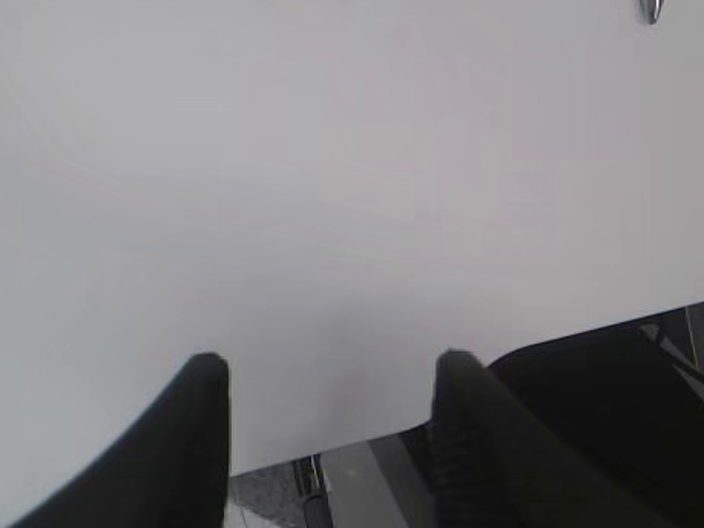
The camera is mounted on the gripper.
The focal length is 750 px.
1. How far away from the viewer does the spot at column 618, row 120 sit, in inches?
Somewhere near 13.9 inches.
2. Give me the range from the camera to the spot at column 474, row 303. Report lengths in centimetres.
About 35.6 centimetres.
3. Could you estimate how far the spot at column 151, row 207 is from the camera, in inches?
It's 13.0 inches away.
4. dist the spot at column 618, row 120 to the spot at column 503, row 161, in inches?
Best guess: 2.3 inches.
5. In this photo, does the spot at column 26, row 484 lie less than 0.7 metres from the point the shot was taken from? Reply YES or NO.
YES
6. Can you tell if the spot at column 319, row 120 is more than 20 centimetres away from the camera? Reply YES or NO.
YES
